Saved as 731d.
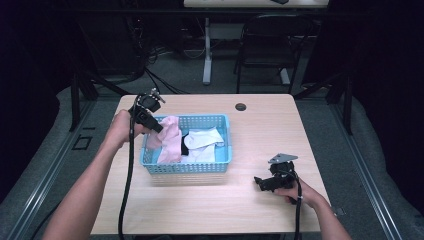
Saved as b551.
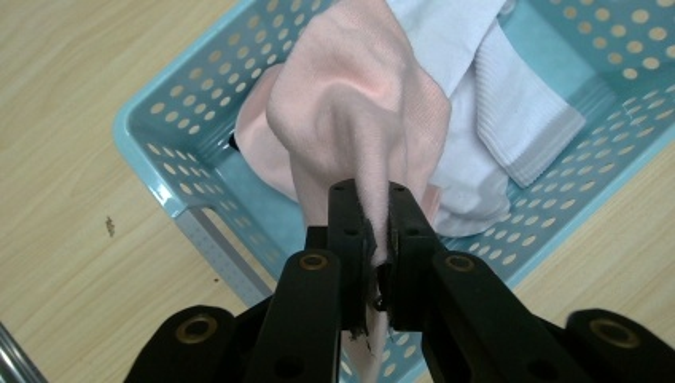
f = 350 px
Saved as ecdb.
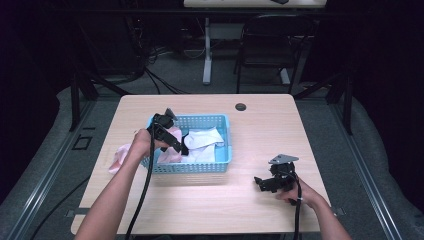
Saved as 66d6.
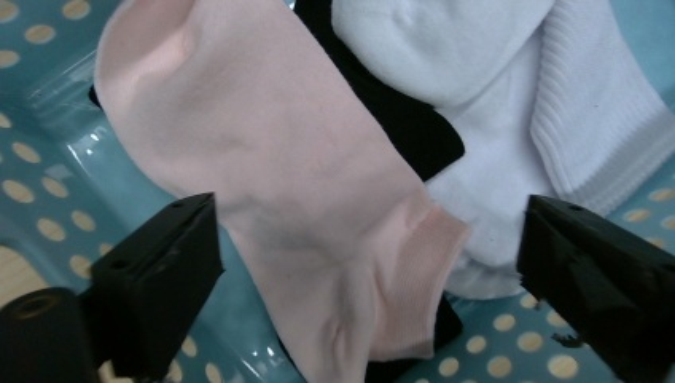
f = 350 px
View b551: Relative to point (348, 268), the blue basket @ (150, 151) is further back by 11.3 cm.
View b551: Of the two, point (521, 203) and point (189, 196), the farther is point (521, 203).
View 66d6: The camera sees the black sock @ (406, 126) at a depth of 14.0 cm.
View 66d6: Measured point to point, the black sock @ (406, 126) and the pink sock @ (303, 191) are 5.0 cm apart.
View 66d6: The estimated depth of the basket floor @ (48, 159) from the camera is 12.9 cm.
